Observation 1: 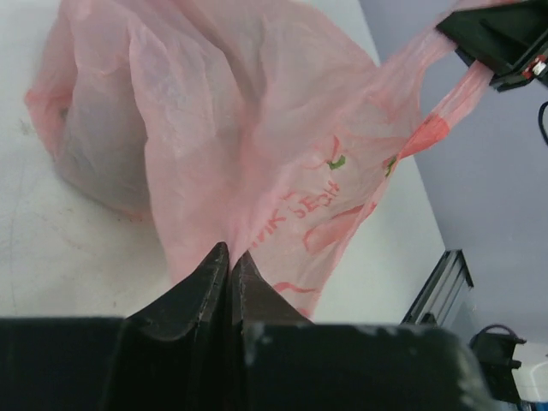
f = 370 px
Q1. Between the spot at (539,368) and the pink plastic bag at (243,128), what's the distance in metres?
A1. Measured point to point, the spot at (539,368) and the pink plastic bag at (243,128) are 0.505 meters apart.

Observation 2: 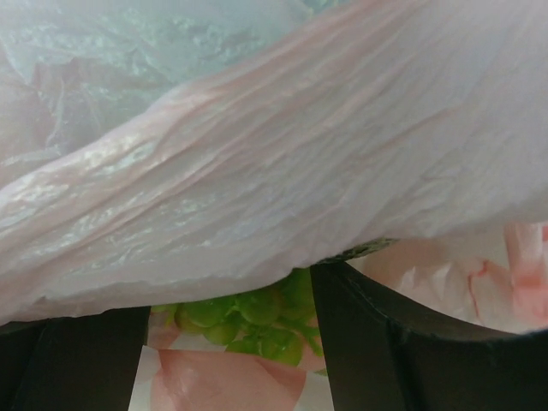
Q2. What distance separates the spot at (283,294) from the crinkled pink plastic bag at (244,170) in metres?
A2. The spot at (283,294) and the crinkled pink plastic bag at (244,170) sit about 0.061 meters from each other.

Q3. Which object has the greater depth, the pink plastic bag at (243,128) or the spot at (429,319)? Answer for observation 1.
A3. Between the pink plastic bag at (243,128) and the spot at (429,319), the greater distance from the camera belongs to the spot at (429,319).

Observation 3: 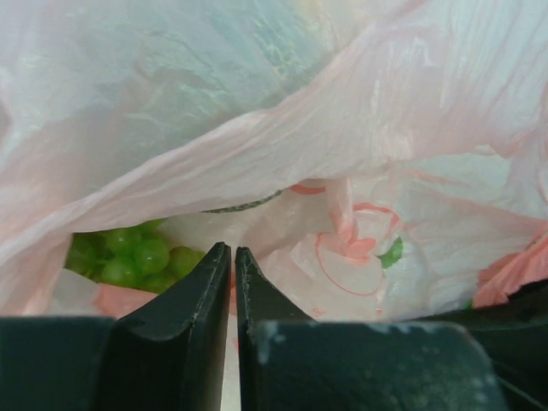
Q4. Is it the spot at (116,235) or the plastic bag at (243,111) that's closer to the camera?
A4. Checking the spot at (116,235) against the plastic bag at (243,111), the one with less depth is the plastic bag at (243,111).

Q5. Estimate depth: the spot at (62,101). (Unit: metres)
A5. Relative to the camera, the spot at (62,101) sits at a depth of 0.114 meters.

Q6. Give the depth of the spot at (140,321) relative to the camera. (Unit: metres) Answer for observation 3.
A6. The camera depth at the spot at (140,321) is 0.071 meters.

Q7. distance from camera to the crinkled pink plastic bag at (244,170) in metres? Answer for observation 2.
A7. The crinkled pink plastic bag at (244,170) is at a depth of 0.084 meters.

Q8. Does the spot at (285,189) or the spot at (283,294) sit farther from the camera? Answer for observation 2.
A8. Of the spot at (285,189) and the spot at (283,294), the more remote from the camera is the spot at (283,294).

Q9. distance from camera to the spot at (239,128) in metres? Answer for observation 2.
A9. From where the picture was taken, the spot at (239,128) is about 0.083 meters away.

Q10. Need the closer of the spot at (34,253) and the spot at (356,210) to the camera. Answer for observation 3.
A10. When the spot at (34,253) and the spot at (356,210) are compared by distance to the camera, the closer is the spot at (34,253).

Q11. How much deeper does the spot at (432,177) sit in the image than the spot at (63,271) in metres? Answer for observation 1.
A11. Measured from the camera, the spot at (432,177) sits behind the spot at (63,271) by 0.517 meters.

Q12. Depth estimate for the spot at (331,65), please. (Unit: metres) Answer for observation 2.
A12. In camera coordinates, the spot at (331,65) has a depth of 0.088 meters.

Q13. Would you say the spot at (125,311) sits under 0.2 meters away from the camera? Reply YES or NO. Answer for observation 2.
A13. YES

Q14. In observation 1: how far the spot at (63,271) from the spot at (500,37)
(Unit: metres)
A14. The distance of the spot at (63,271) from the spot at (500,37) is about 0.420 meters.

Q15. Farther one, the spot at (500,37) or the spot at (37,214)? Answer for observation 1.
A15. Of the two, the spot at (500,37) and the spot at (37,214), the farther is the spot at (500,37).

